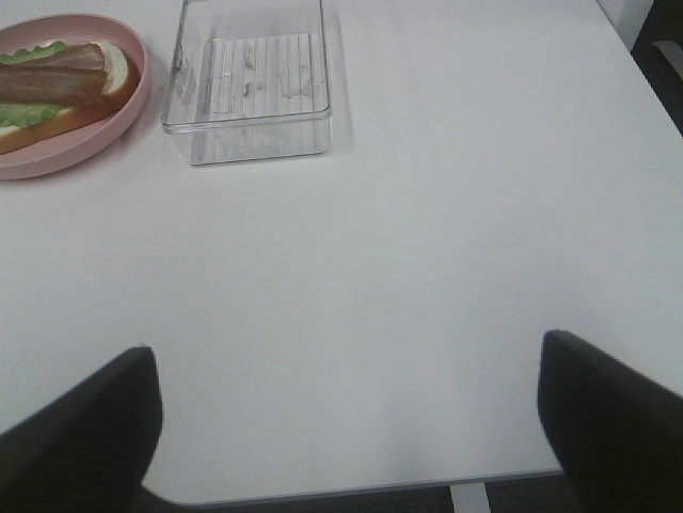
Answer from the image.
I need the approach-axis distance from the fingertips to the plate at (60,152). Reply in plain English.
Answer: 33.0 cm from the fingertips.
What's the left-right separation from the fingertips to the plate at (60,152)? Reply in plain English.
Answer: Close to 21.8 cm left.
